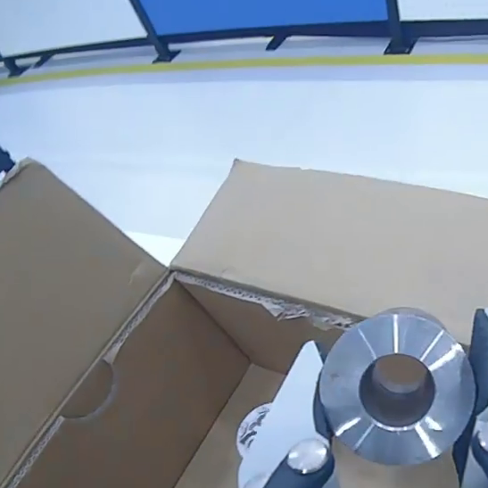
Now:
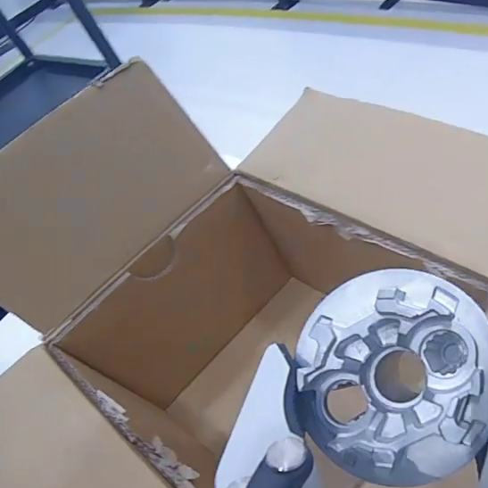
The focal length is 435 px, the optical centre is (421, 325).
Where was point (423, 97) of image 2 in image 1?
[331, 133]
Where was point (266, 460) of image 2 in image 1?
on the gripper
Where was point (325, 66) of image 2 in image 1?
[222, 115]
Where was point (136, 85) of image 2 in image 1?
[34, 191]
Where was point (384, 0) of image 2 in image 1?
[268, 41]
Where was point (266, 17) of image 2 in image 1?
[148, 72]
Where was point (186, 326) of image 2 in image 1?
[142, 456]
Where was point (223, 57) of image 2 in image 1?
[108, 119]
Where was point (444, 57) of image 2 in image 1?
[345, 90]
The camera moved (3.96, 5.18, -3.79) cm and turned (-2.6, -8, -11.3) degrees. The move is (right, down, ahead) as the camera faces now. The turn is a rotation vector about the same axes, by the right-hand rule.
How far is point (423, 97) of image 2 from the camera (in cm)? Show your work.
Match in image 1: (331, 133)
Lens distortion: too large to triangulate
Depth ≈ 186.2 cm
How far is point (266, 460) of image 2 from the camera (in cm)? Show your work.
Match in image 1: it moves with the camera, so can't triangulate
Depth ≈ 8.7 cm
